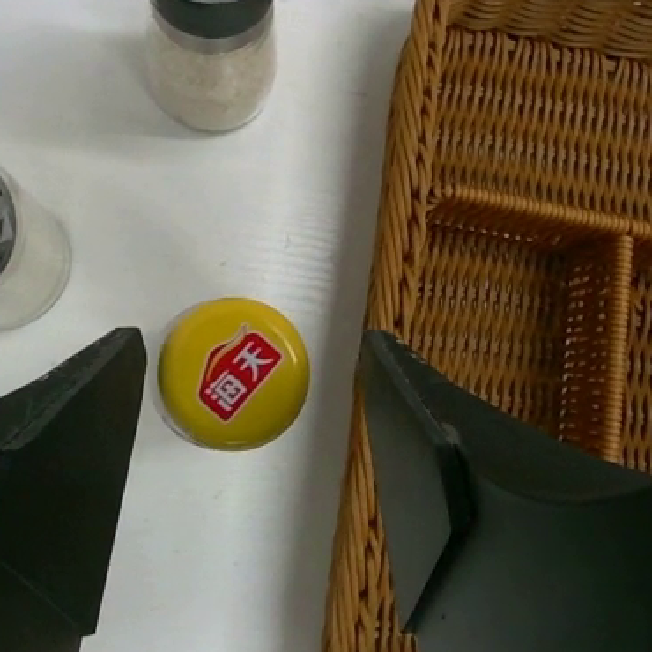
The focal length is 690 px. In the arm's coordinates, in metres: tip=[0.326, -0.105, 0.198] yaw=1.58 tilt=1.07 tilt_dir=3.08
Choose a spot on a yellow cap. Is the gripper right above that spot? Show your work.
Yellow cap: at (233, 372)
Spot straight below the gripper: (249, 345)
Error right in the image ~ -0.003 m
Error up in the image ~ -0.006 m
Image right, in the arm's axes = (cos(yaw), sin(yaw)) = (cos(1.58), sin(1.58)) = (-0.009, 1.000)
Image up, in the arm's axes = (-sin(yaw), cos(yaw)) = (-1.000, -0.009)
Move = error right * image right + error up * image up = -0.003 * (-0.009, 1.000) + (-0.006) * (-1.000, -0.009) = (0.006, -0.003) m
Goal = tip + move = (0.326, -0.105) + (0.006, -0.003) = (0.332, -0.108) m
Distance to move = sqrt(0.006**2 + (-0.003)**2) = 0.007 m
Lined up (within 0.02 m)? 0.007 < 0.02, so yes
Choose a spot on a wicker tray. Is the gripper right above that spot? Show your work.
Wicker tray: at (601, 189)
Spot straight below the gripper: (249, 345)
Error right in the image ~ 0.199 m
Error up in the image ~ 0.096 m
Image right, in the arm's axes = (cos(yaw), sin(yaw)) = (cos(1.58), sin(1.58)) = (-0.009, 1.000)
Image up, in the arm's axes = (-sin(yaw), cos(yaw)) = (-1.000, -0.009)
Move = error right * image right + error up * image up = 0.199 * (-0.009, 1.000) + 0.096 * (-1.000, -0.009) = (-0.098, 0.198) m
Goal = tip + move = (0.326, -0.105) + (-0.098, 0.198) = (0.228, 0.093) m
Distance to move = sqrt((-0.098)**2 + 0.198**2) = 0.221 m
Lined up (within 0.02 m)? 0.221 >= 0.02, so no
